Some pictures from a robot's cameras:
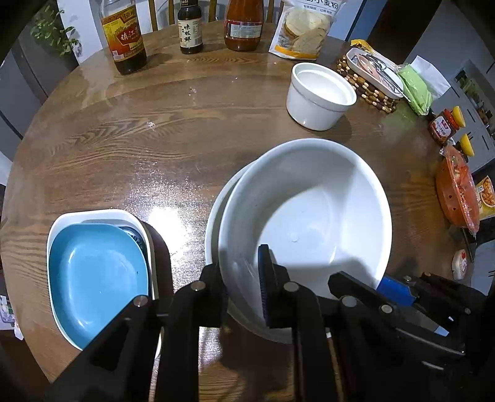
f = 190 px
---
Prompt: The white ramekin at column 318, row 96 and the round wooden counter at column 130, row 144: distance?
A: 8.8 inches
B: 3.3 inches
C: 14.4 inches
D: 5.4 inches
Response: A

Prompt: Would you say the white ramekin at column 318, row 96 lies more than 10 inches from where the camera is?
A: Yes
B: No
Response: B

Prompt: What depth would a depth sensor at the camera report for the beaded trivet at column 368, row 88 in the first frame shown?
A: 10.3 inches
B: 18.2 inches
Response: A

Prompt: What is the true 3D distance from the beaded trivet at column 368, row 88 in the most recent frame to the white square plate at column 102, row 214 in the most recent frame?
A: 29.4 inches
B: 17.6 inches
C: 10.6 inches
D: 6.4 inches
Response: B

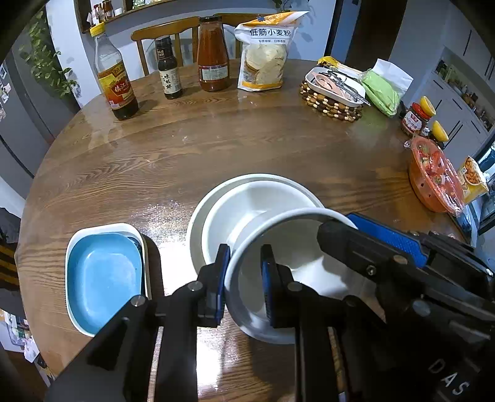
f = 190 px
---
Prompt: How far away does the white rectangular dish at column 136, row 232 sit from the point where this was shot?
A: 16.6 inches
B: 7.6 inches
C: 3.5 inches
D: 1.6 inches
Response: B

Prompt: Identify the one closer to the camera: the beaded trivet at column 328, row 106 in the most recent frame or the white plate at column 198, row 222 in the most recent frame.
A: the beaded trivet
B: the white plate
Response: B

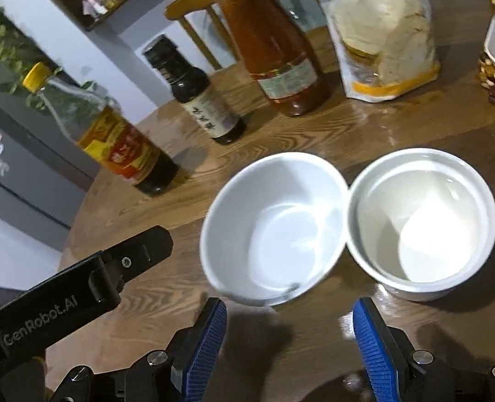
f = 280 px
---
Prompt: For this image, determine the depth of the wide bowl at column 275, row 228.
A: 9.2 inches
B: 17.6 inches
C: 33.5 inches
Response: A

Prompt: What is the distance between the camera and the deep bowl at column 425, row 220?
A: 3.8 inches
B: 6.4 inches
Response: B

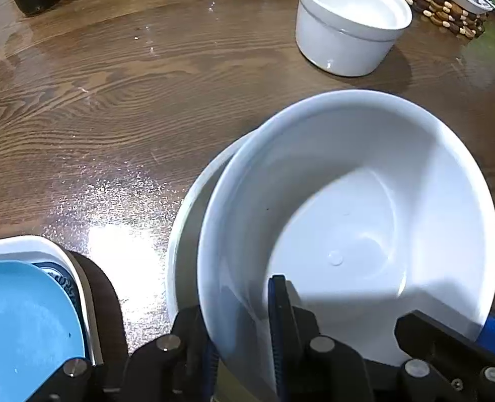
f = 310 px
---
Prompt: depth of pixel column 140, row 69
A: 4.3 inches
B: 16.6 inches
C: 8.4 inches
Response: C

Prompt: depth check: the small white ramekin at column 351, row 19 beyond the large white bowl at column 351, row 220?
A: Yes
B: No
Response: A

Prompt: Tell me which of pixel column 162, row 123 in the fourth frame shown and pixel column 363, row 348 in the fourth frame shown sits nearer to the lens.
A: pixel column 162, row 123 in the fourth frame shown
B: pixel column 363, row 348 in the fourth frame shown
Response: B

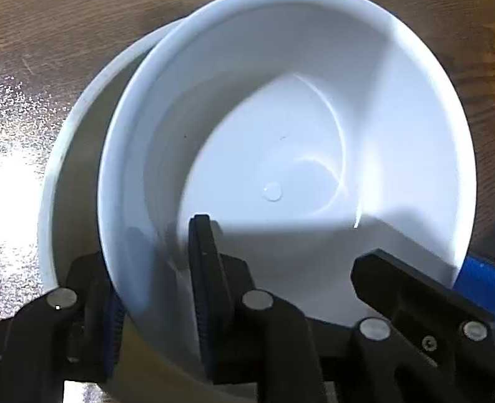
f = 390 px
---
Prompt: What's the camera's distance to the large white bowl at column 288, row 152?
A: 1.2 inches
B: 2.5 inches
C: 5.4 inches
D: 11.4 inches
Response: C

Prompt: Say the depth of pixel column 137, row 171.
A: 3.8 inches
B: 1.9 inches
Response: A

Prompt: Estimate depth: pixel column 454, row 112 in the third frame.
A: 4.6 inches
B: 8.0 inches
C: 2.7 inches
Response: B

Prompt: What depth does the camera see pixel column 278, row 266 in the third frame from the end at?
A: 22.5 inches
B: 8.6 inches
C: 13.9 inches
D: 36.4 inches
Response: B

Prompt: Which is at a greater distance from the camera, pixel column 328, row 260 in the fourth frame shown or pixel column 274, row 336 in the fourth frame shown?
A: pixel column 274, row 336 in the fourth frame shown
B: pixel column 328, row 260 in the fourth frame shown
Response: B

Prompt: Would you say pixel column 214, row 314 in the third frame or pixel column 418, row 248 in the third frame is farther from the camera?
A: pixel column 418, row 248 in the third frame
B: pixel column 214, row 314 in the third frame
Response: A

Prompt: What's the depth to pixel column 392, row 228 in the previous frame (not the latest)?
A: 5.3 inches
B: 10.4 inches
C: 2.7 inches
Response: A

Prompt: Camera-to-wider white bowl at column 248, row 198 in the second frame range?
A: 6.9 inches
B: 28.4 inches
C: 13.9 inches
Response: A

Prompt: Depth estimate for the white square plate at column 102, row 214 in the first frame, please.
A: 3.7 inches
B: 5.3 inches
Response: B

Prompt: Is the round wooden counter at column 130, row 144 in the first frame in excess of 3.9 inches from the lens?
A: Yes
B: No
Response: A

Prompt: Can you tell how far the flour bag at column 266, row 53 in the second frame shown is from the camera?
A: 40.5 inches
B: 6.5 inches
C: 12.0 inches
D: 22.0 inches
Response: C

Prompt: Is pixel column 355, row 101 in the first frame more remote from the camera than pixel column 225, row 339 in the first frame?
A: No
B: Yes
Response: B

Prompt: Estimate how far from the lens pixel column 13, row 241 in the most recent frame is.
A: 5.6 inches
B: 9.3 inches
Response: A

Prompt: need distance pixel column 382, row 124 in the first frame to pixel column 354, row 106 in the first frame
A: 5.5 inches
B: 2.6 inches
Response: B

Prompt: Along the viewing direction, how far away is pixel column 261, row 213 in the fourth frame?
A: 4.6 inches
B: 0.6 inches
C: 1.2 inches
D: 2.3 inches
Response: A

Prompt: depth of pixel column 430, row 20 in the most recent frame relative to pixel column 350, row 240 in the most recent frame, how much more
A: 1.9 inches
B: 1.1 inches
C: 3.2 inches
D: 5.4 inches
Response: C

